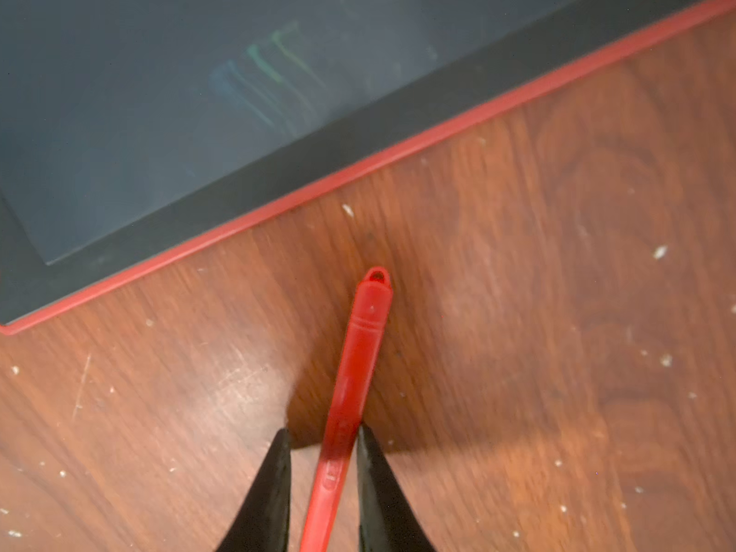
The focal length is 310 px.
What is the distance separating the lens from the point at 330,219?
0.072m

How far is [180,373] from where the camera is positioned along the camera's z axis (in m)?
0.085

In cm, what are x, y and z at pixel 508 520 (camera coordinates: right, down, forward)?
(4.3, 7.1, 10.4)

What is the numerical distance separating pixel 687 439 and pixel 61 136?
0.574ft

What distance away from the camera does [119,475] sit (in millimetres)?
97

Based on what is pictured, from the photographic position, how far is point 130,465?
0.315 ft

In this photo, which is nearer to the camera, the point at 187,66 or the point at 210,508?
the point at 187,66

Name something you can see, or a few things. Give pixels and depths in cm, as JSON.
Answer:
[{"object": "stylus", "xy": [365, 333], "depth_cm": 7.7}, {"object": "bench", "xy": [567, 333], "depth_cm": 8.5}]

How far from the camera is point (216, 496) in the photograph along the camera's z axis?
0.100m

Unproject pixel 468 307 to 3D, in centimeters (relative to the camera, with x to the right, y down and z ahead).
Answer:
(2.4, 0.7, 8.1)

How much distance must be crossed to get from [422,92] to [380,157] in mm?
14

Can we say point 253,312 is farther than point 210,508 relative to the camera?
No

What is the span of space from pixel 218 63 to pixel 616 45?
7.8 cm

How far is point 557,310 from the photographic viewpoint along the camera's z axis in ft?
0.271

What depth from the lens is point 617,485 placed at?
0.331 ft

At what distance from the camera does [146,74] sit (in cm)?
6.0

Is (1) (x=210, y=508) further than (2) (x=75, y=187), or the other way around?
(1) (x=210, y=508)
